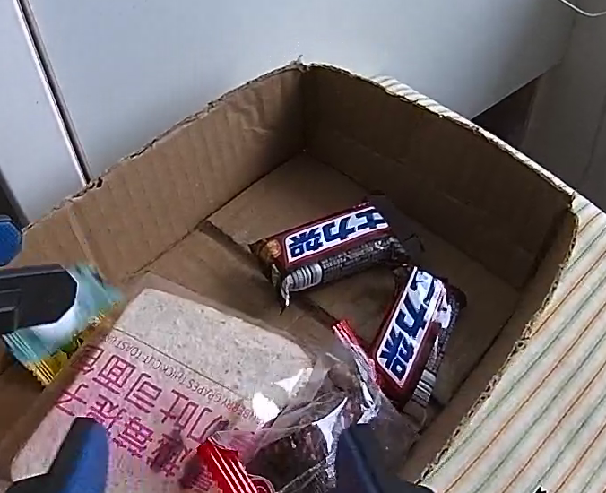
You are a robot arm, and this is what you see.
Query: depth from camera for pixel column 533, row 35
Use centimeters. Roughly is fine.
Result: 55 cm
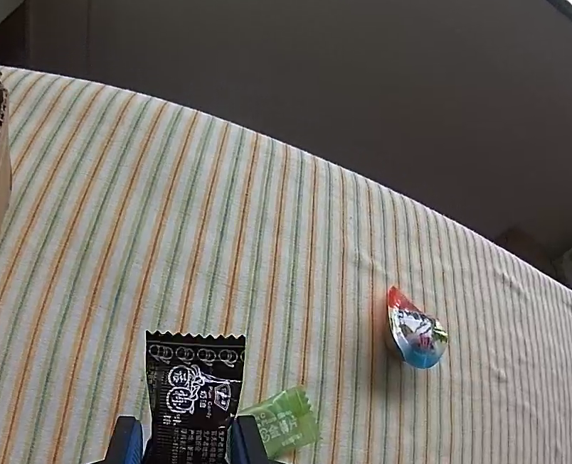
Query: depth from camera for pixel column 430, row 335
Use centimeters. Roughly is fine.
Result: 21 cm
